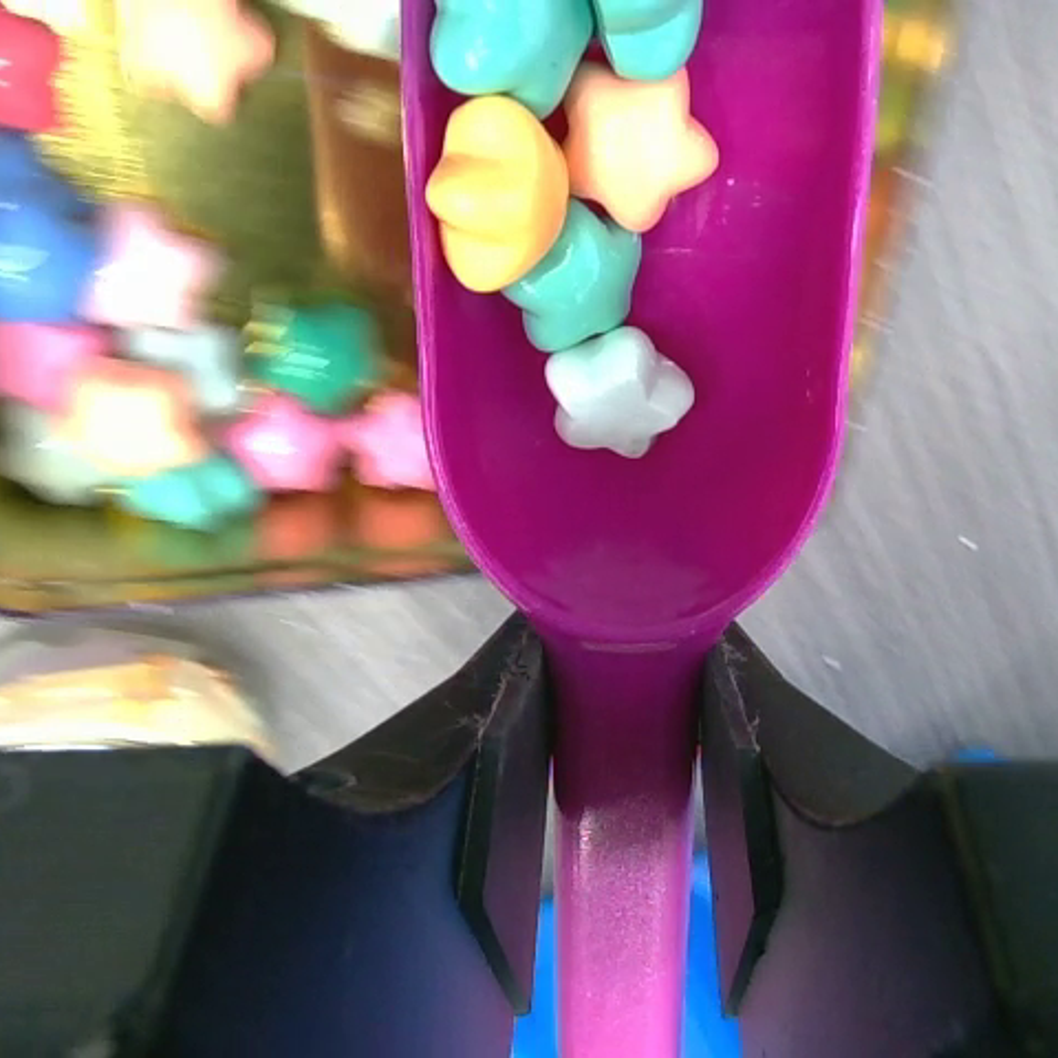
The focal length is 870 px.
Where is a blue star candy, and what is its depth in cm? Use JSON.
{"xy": [576, 296], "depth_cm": 11.7}
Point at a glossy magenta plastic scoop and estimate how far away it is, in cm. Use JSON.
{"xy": [629, 560], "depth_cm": 12.3}
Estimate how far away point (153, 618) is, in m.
0.214
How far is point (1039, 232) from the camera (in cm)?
26.8
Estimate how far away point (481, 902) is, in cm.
7.7
